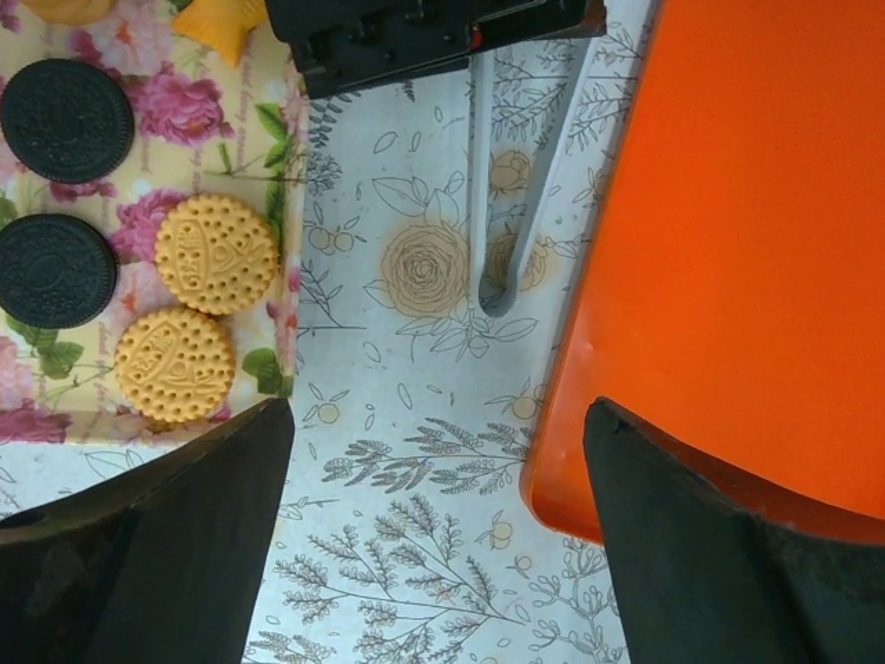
For alignment with the round tan cookie seen at (215,241), what lateral step should the arm take, in centimetres?
Relative to the jaws, the side-to-side position of the round tan cookie seen at (215,241) is 9.0 cm to the left.
Please say if the black cookie seen at (68,118) is on the left or right of the tool.
With respect to the fingers, the black cookie seen at (68,118) is located on the left.
